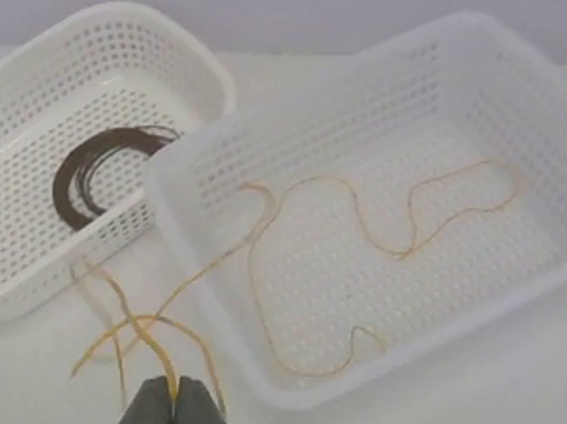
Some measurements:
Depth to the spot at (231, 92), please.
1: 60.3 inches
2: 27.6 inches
2
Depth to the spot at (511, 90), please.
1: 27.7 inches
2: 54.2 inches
1
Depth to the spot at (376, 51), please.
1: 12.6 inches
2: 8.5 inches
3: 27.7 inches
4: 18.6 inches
3
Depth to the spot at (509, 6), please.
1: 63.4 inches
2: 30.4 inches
2
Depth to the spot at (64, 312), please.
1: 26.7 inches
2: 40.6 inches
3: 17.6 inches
1
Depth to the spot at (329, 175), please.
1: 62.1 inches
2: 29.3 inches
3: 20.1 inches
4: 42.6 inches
2
